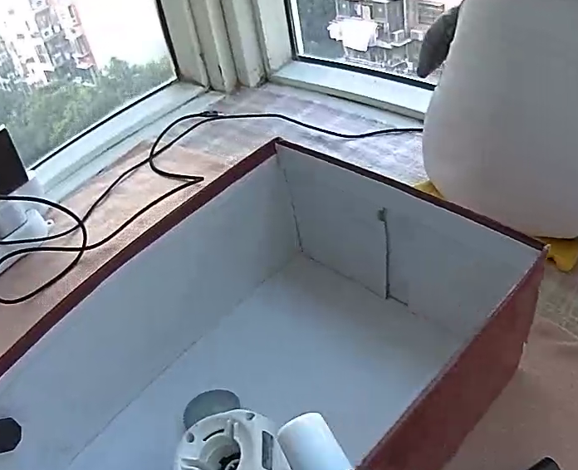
Between the surface at (135, 112) and the surface at (497, 260), which is at greater depth?
a) the surface at (135, 112)
b) the surface at (497, 260)
a

Estimate how far from the lens the surface at (394, 193) is.
a) 78.1 centimeters
b) 17.1 centimeters
c) 28.3 centimeters
d) 47.0 centimeters
c

Find the real distance, not the image one, between the surface at (379, 149) and the surface at (533, 2).
a) 12.0 centimeters
b) 24.5 centimeters
b

